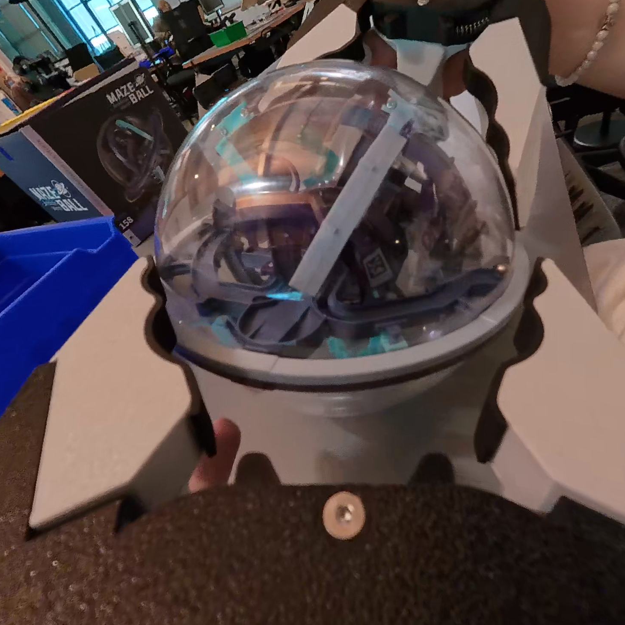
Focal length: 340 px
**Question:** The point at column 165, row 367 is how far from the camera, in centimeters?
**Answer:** 8.4 cm

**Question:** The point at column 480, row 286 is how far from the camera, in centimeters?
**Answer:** 10.5 cm

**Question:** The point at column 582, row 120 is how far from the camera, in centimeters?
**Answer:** 131.9 cm

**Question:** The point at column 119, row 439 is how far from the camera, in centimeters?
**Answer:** 7.1 cm

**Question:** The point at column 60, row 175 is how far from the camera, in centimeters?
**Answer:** 40.8 cm

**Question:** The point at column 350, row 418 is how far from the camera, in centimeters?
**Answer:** 19.7 cm

